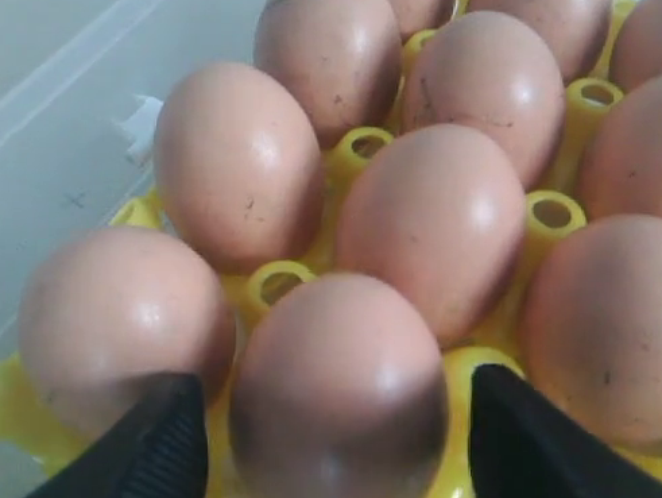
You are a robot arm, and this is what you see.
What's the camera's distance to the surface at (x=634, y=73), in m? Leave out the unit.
0.181
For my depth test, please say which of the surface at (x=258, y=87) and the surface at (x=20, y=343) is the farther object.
surface at (x=258, y=87)
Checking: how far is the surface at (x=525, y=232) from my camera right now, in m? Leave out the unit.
0.143
